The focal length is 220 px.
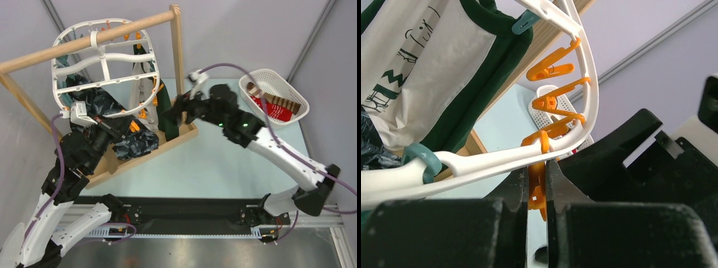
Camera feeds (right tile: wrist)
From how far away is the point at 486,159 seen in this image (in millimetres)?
97

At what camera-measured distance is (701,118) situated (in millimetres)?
156

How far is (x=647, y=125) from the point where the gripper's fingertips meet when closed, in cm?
8.9

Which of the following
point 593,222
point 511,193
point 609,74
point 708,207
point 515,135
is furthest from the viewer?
point 609,74

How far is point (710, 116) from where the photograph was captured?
0.15 metres

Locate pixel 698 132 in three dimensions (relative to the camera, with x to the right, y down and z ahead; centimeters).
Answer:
(11.7, -0.3, 15.4)

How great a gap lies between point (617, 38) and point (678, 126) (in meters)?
0.39

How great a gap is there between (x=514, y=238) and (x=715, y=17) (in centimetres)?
103.7

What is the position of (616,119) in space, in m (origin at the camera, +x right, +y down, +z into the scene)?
(0.342, -0.073, 0.930)

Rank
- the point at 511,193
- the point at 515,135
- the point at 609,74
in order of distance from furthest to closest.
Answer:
the point at 609,74
the point at 515,135
the point at 511,193

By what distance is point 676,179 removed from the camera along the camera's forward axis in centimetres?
15.1

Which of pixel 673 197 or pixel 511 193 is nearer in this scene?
pixel 511 193

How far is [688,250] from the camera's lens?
0.097ft

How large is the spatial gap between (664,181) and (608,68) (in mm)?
898

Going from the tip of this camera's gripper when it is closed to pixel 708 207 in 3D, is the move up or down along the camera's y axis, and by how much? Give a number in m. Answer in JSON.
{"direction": "down", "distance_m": 0.029}

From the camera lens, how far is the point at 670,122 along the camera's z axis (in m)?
0.78

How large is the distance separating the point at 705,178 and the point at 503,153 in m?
0.13

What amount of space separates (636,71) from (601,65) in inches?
5.80

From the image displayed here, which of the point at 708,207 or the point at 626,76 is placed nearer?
the point at 708,207

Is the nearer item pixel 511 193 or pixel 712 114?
pixel 511 193

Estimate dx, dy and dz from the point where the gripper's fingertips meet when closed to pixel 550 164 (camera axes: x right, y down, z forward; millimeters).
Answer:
(10, -2, -29)

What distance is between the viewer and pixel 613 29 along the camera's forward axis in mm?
778

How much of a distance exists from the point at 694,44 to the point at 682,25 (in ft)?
0.30

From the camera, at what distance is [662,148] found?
16.1 centimetres

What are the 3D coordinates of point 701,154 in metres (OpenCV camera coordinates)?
(0.112, 0.012, 0.145)

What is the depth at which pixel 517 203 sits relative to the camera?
0.07m

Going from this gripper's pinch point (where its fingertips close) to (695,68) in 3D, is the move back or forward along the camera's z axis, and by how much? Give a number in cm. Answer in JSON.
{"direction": "forward", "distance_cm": 60.8}
